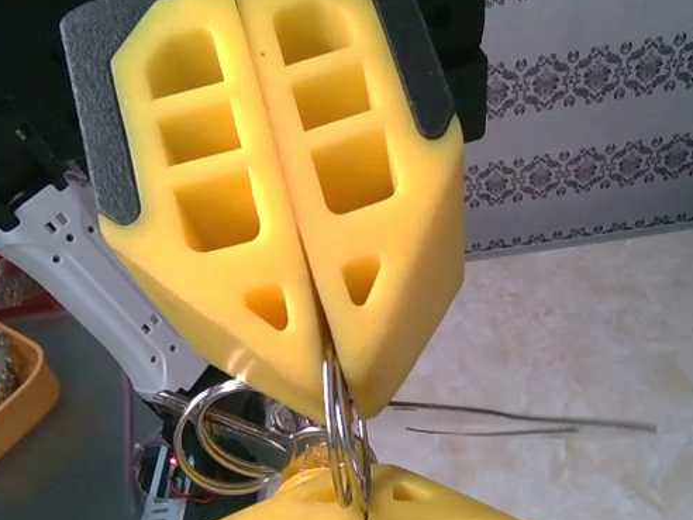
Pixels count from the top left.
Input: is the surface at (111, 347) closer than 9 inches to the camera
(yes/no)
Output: No.
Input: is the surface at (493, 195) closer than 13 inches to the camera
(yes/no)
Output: No.
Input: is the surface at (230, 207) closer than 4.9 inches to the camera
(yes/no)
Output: Yes.
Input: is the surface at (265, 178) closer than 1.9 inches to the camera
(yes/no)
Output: No.
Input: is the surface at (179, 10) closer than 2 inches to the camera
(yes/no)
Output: No.
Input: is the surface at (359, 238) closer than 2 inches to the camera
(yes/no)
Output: No.
